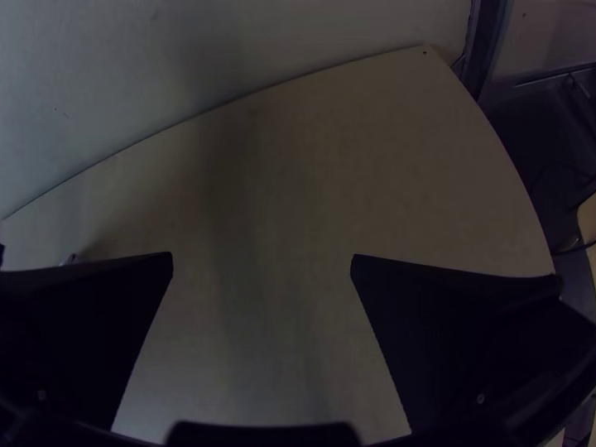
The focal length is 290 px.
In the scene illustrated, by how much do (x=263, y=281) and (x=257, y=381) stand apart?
0.387 ft

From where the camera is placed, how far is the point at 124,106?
0.374 m

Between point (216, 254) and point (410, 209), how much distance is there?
0.237 meters

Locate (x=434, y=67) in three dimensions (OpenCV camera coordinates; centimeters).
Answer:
(22.3, -23.2, 35.8)

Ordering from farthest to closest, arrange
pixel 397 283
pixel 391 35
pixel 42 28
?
pixel 391 35 > pixel 42 28 > pixel 397 283

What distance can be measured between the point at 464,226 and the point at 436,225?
36mm

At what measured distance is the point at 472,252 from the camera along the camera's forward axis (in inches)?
11.00

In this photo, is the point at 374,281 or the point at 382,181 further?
the point at 382,181

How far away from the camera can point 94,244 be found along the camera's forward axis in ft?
1.272

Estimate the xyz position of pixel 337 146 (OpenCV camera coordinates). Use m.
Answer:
(0.051, -0.097, 0.352)

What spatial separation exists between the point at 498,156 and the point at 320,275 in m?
0.277

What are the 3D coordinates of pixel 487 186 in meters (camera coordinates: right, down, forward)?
(0.236, -0.037, 0.294)

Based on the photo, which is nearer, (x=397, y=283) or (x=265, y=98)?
(x=397, y=283)

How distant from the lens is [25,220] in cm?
46.2

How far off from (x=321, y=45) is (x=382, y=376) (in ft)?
1.452

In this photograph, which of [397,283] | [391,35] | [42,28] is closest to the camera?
[397,283]

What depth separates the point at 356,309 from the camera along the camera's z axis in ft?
0.957

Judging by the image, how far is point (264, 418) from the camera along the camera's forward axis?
26.8 cm

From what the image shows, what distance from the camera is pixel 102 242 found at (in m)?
0.385

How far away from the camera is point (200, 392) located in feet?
0.948

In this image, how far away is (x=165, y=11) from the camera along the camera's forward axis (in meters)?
0.254

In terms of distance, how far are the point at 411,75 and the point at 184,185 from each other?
377 mm
